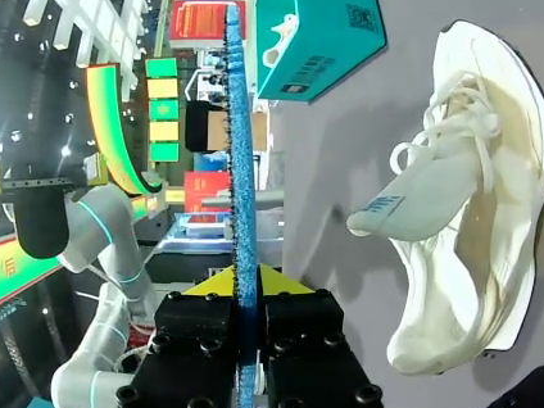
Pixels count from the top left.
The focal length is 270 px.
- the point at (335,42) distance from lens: 0.334 m
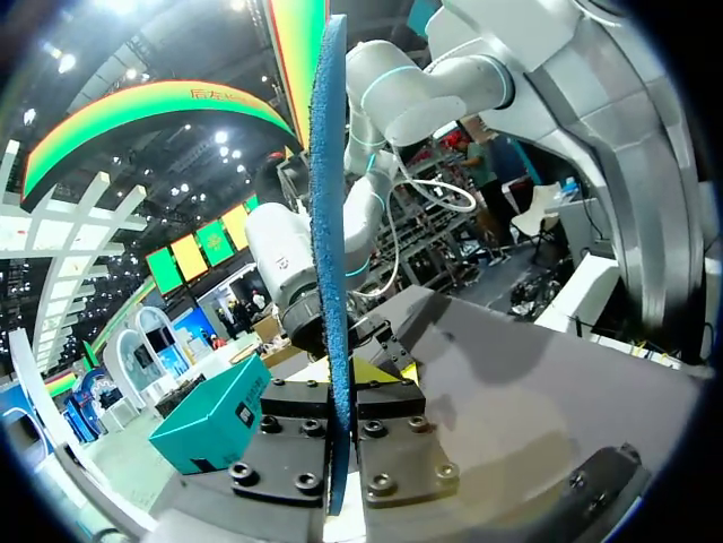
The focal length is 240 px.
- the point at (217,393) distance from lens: 0.686 m
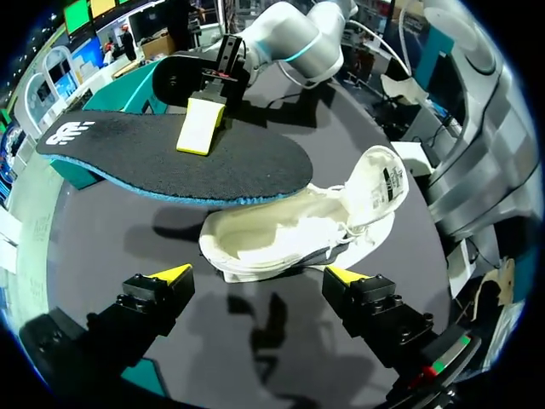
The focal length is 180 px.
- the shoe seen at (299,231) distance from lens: 0.246 m
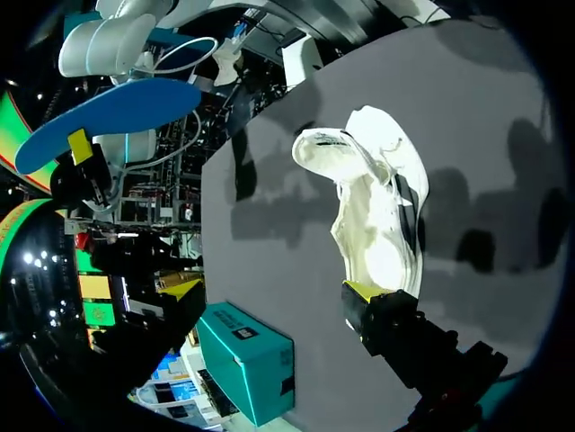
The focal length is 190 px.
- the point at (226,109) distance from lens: 2.530 m
